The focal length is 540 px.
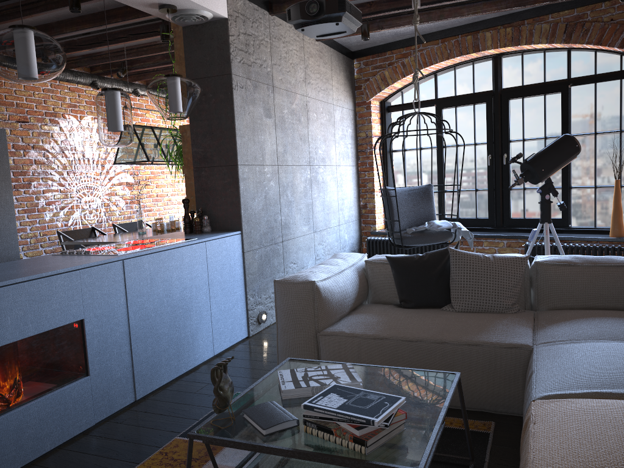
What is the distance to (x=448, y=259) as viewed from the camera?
3242mm

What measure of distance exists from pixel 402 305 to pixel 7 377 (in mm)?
2120

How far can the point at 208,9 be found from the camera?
375 centimetres

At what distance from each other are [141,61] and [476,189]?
4182 mm

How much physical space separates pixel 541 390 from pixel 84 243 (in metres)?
4.30

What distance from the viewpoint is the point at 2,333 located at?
7.54ft

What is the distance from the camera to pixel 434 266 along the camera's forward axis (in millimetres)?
3259

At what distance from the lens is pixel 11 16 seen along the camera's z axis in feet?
14.2

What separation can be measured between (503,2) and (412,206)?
1.98 metres

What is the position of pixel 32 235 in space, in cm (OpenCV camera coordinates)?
(-306, -2, 591)

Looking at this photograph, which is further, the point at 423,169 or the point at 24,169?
the point at 423,169

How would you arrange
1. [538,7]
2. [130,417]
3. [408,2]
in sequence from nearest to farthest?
[130,417] → [408,2] → [538,7]

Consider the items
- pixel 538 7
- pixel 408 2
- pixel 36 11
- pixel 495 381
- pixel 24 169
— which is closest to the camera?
pixel 495 381

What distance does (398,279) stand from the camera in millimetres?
3334

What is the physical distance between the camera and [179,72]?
4362mm

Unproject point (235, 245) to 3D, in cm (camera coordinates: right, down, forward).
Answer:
(-57, 6, 406)

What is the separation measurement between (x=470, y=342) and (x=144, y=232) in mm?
3978

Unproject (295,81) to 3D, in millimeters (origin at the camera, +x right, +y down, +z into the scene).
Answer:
(-156, -1452, 5043)

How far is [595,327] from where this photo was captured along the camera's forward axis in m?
2.63

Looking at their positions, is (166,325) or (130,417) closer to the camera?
(130,417)

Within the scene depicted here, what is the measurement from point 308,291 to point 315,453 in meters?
1.45

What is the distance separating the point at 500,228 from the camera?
19.4ft

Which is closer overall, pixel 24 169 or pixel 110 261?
pixel 110 261
